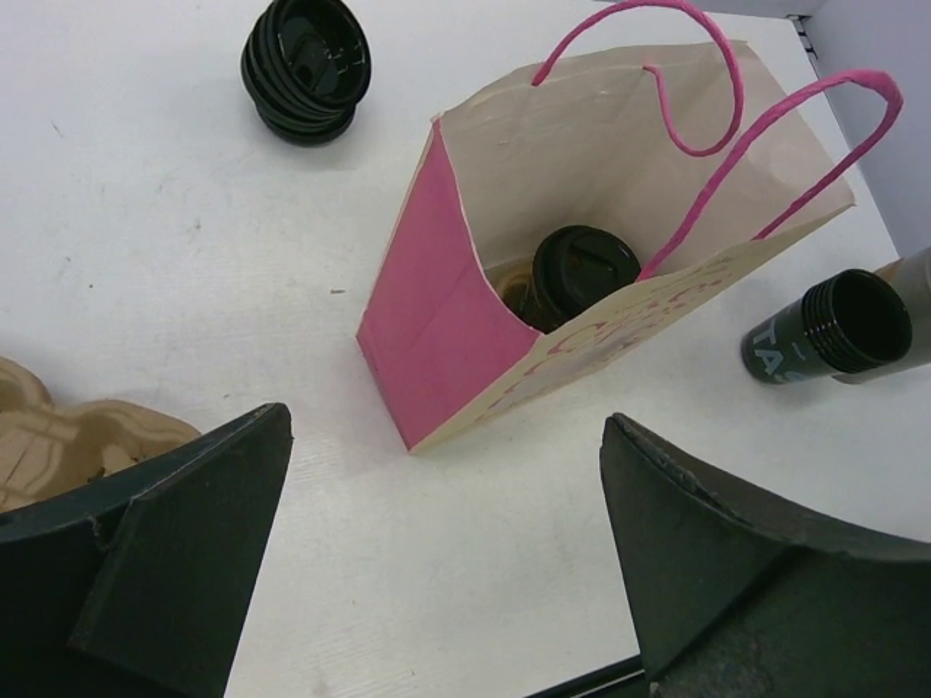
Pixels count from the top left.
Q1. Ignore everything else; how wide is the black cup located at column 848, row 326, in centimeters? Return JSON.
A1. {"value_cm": 7.7}

